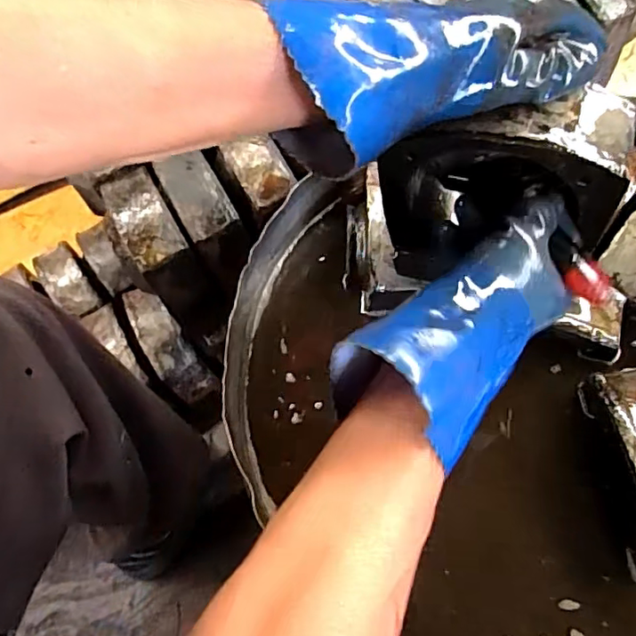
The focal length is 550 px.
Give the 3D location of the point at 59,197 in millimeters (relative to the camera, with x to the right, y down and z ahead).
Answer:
(-521, -244, 1156)

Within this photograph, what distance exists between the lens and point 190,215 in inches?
25.42

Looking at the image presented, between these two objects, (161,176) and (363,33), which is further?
(161,176)

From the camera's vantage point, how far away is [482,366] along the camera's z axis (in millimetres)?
286

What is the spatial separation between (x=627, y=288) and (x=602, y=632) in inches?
11.29

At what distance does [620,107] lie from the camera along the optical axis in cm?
33.2

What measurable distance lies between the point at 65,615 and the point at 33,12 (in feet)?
2.556

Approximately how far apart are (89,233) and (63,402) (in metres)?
0.532

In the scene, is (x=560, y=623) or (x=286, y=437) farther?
(x=286, y=437)

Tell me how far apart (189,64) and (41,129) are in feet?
0.236

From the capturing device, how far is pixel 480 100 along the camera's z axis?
320mm

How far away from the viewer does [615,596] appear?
39.0 centimetres

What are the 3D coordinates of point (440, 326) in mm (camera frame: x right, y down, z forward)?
(65, 4, 285)

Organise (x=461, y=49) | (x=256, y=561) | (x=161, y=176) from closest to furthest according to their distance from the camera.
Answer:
(x=256, y=561)
(x=461, y=49)
(x=161, y=176)

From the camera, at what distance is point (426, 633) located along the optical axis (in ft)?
1.282

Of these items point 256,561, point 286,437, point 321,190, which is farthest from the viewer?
point 321,190

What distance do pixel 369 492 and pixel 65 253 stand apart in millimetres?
766

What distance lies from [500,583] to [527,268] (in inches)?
9.92

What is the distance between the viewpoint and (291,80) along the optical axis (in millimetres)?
288

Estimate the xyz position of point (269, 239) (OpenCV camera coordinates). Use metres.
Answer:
(-0.047, -0.077, 0.551)

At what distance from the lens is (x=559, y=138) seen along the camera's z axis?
0.321 metres

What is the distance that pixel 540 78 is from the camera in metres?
0.313
